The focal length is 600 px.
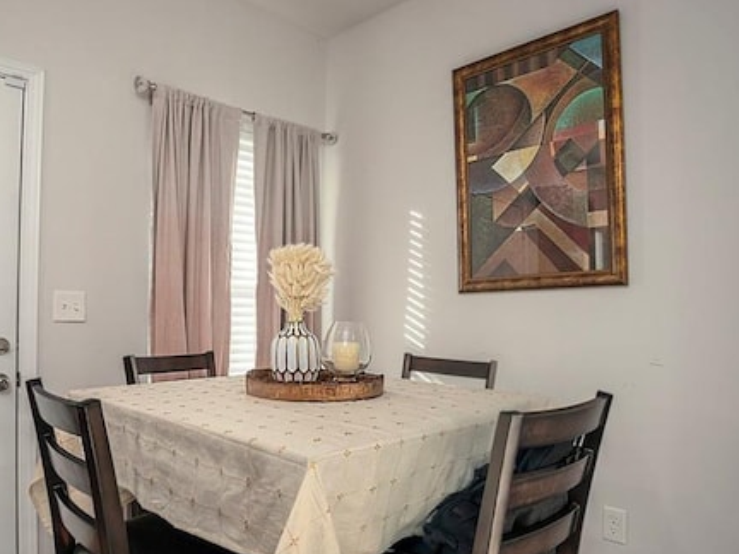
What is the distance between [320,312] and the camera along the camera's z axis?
3.32 m

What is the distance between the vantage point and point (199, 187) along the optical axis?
108 inches

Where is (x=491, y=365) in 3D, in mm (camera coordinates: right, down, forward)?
(431, 318, 2202)

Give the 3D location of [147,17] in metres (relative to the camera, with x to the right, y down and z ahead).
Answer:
(-0.99, -1.16, 2.67)

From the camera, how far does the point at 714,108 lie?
2.15 meters

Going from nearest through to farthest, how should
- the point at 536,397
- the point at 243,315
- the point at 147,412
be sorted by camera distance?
the point at 147,412 → the point at 536,397 → the point at 243,315

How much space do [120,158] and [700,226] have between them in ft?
7.29

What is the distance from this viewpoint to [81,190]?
2.38m

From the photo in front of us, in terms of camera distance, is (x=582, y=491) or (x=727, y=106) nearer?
(x=582, y=491)

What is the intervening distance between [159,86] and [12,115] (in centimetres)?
64

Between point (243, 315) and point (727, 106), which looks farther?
point (243, 315)

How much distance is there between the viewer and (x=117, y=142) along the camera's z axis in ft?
8.26

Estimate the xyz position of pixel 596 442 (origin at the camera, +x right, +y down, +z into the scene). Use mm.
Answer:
(512, 378, 1420)

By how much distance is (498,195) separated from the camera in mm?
2644

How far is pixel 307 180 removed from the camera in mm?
3267

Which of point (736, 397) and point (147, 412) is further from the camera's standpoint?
point (736, 397)

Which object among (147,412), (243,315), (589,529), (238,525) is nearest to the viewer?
(238,525)

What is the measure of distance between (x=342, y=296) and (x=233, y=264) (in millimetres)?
650

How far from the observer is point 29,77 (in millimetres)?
2260

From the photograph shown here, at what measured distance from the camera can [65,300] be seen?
7.55 ft

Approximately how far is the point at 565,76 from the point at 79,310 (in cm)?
214

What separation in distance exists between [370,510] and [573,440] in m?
0.47

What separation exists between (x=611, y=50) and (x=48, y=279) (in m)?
2.29
